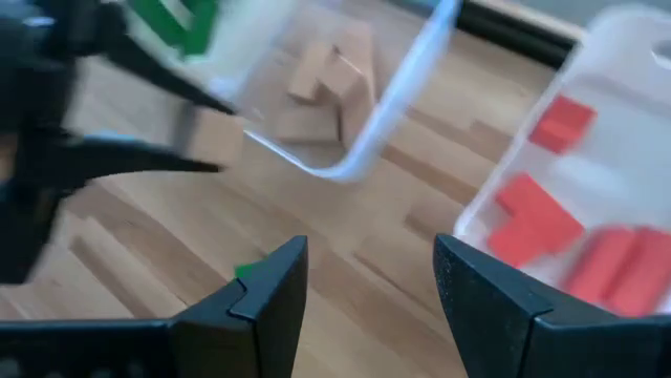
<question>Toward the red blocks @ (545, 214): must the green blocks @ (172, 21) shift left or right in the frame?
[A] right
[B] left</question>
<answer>[A]</answer>
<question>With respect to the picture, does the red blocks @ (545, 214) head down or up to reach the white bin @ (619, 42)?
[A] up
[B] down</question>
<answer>[A]</answer>
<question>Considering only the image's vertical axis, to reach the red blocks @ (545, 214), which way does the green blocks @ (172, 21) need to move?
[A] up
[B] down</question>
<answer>[B]</answer>
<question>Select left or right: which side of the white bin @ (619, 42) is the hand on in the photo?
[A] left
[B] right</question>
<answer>[A]</answer>
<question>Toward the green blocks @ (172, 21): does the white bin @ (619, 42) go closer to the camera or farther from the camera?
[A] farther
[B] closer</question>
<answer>[A]</answer>
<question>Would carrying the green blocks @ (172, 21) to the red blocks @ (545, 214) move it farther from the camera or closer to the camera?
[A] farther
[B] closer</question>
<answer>[B]</answer>
